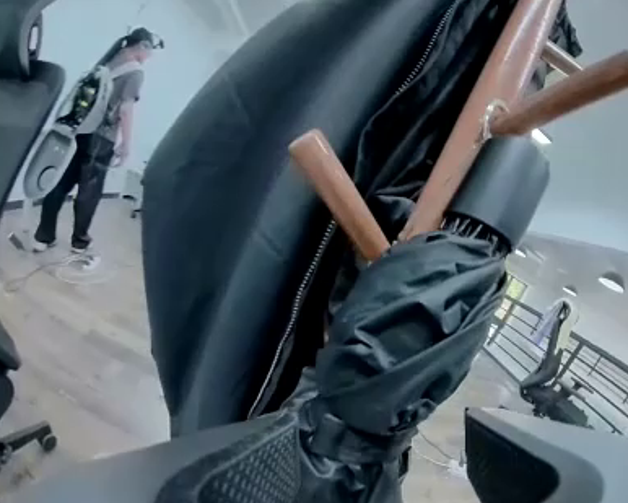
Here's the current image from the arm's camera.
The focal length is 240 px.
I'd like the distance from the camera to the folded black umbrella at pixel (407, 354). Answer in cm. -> 10.4 centimeters
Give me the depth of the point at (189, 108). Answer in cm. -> 19.4 centimeters
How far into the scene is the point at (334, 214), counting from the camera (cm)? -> 13.2 centimeters
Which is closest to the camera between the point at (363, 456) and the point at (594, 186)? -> the point at (363, 456)
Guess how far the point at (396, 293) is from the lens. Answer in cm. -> 11.0 centimeters
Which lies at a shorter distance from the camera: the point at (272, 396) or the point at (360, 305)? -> the point at (360, 305)
